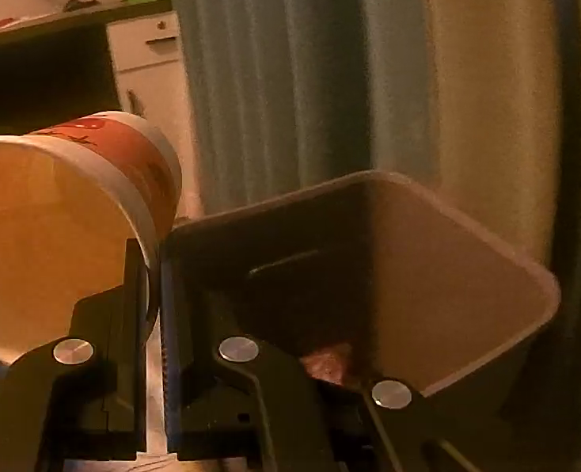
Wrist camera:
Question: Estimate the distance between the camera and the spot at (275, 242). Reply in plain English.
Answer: Depth: 42.7 cm.

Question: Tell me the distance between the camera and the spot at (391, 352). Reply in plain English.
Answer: Roughly 47.8 cm from the viewpoint.

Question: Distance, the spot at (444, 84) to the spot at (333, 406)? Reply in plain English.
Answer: Around 44.0 cm, point to point.

